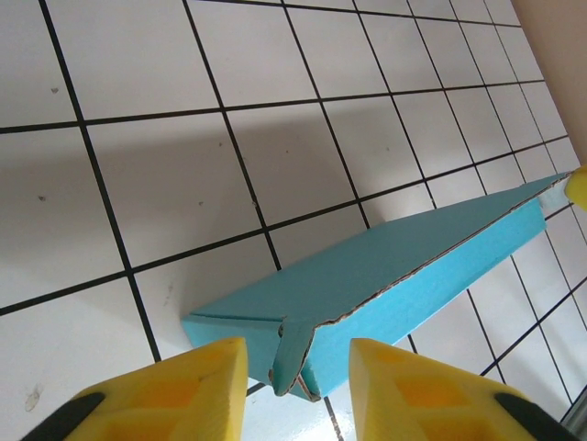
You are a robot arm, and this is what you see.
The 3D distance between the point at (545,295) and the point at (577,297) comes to eight centimetres.
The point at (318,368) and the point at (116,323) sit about fifteen centimetres from each other.
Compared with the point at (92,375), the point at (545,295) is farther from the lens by twenty-four centimetres.
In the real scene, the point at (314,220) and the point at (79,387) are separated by nineteen centimetres, point to point.
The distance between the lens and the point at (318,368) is twelve centimetres.
